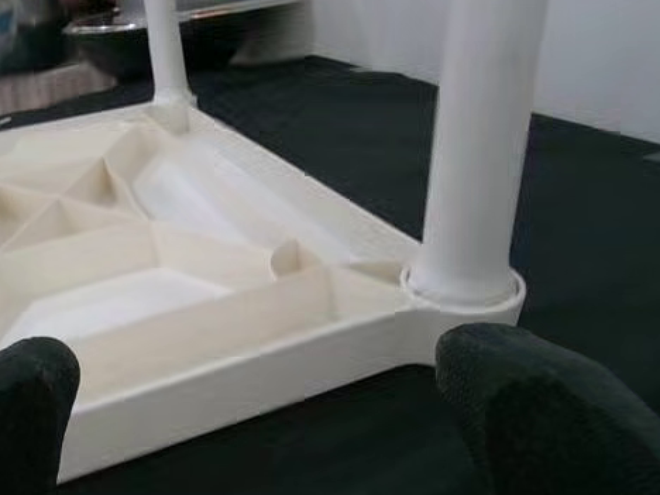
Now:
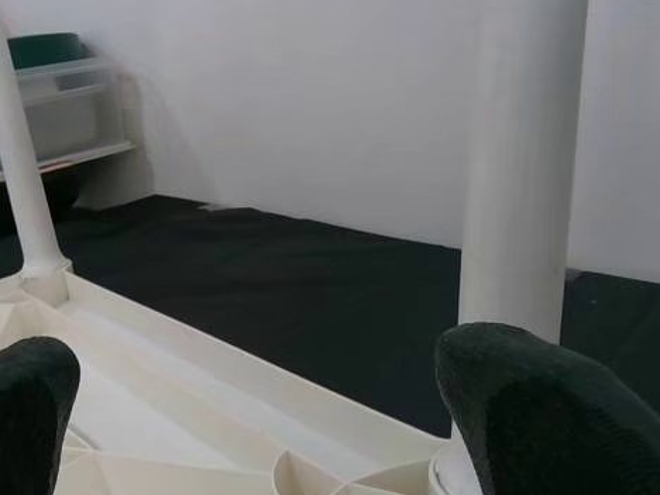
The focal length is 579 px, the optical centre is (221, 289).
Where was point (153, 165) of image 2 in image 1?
[315, 23]
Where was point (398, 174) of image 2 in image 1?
[558, 40]
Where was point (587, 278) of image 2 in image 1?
out of view
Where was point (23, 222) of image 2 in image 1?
[159, 54]
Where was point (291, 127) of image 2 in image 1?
out of view
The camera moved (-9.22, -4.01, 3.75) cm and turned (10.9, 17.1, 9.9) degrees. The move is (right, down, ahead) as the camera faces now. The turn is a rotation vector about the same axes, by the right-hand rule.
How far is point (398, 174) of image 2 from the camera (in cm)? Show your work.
Match in image 1: (558, 40)
Lens distortion: small
Corrected for the turn = (558, 40) rotated by (-10.9, -17.1, -9.9) degrees = (313, 149)
Shift in x = 313 − 398 = -85 px
Pixels from centre = 313 − 221 = 92 px
Depth = (focal length × move right − pixels from centre × move ahead) ÷ shift = (579 × (-9.22) − 92 × 3.75) ÷ (-85) = (-5338.38 − 345) ÷ (-85) = -5683.38 ÷ (-85) = 66.9 cm
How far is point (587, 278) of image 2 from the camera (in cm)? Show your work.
Match in image 1: out of view, so can't triangulate
Depth ≈ 50.7 cm
